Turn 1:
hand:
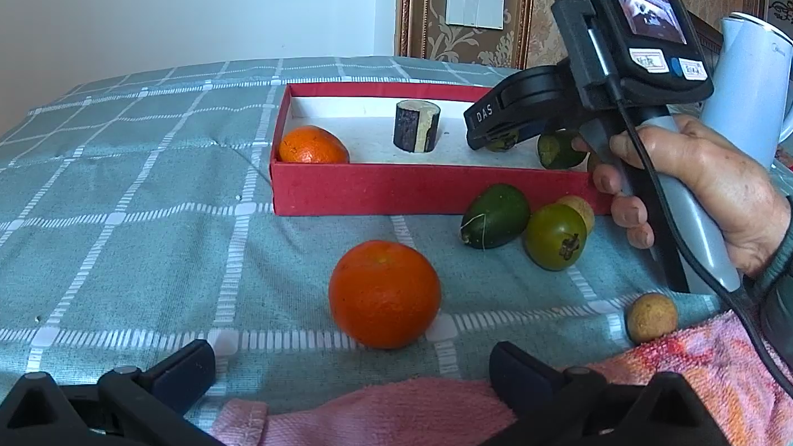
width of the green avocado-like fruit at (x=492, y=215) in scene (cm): 3.0
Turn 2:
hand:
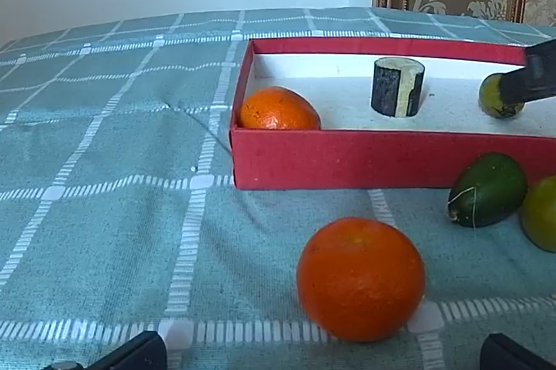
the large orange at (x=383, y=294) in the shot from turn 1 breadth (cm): 4.3
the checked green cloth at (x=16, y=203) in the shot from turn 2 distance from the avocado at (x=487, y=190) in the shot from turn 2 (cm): 24.4
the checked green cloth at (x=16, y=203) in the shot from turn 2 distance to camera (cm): 22.4
